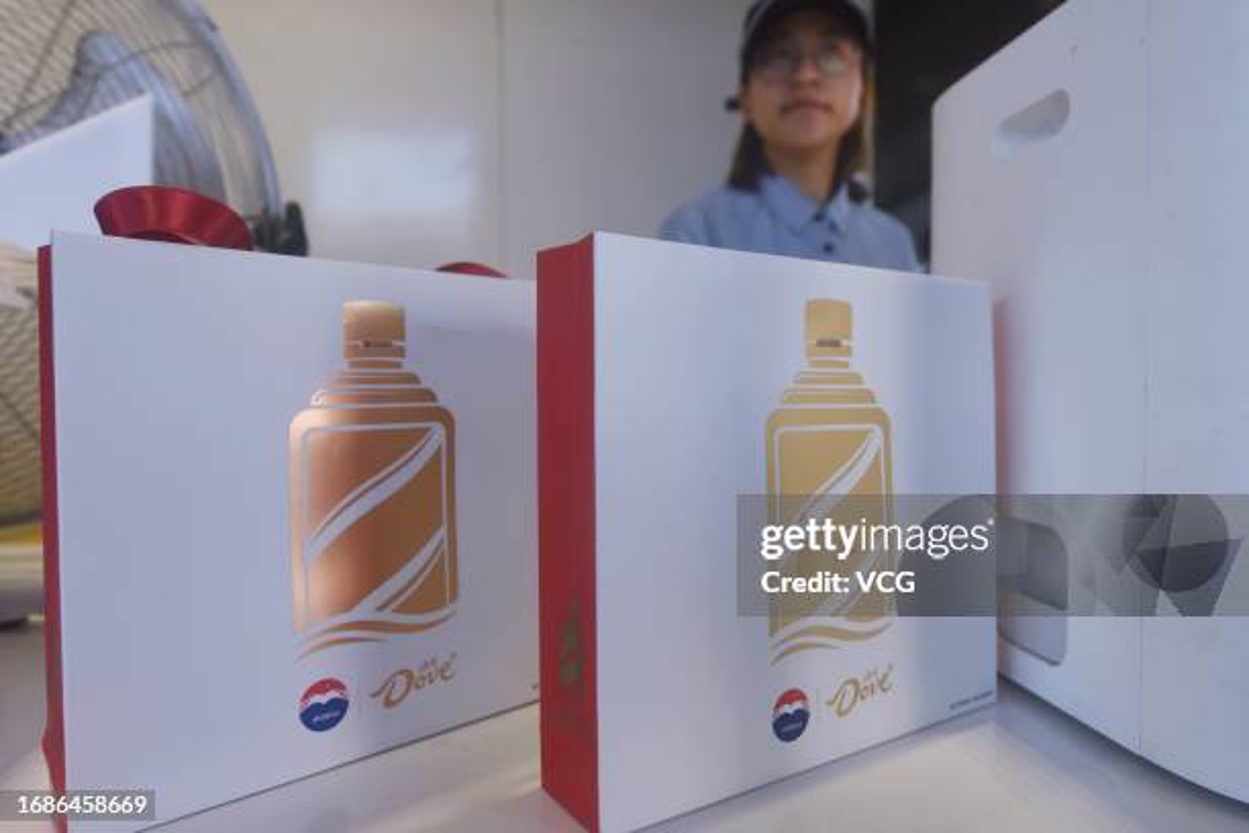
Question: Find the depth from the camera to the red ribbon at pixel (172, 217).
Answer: 442 millimetres

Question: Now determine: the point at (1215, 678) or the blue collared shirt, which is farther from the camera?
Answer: the blue collared shirt

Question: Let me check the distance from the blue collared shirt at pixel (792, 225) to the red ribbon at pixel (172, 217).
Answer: 951 millimetres

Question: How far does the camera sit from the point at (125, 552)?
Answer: 405 millimetres

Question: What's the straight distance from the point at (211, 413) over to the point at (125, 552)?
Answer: 76 millimetres

